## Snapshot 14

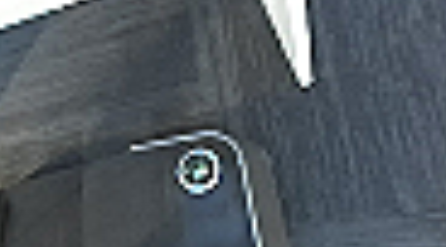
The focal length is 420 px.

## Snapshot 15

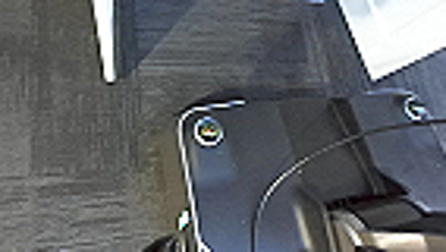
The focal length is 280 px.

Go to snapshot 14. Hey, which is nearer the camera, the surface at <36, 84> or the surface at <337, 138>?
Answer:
The surface at <337, 138>.
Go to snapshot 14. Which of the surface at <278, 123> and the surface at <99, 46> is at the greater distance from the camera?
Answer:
The surface at <99, 46>.
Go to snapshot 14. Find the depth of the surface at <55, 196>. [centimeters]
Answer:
Approx. 63 cm.
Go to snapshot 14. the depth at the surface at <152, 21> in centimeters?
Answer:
Approx. 95 cm.
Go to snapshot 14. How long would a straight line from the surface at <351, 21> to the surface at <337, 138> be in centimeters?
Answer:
Approx. 23 cm.
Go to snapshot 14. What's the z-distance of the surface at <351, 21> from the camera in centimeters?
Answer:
Approx. 85 cm.
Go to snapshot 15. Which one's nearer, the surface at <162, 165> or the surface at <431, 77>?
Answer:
The surface at <162, 165>.
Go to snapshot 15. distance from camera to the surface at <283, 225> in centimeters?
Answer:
Approx. 51 cm.
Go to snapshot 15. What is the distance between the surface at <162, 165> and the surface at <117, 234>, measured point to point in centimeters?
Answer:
Approx. 20 cm.
